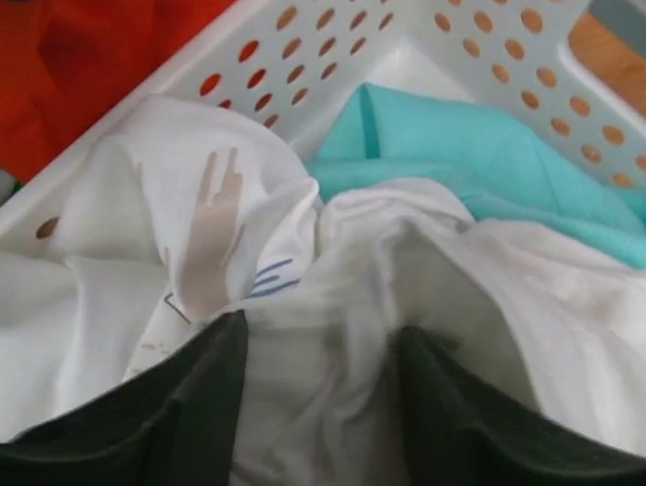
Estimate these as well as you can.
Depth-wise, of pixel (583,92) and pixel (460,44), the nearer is pixel (583,92).
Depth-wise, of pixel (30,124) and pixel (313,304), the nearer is pixel (313,304).
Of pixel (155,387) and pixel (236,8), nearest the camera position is pixel (155,387).
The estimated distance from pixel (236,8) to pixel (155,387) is 107 millimetres.
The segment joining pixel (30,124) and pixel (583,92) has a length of 169 millimetres.
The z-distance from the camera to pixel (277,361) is 126 millimetres.
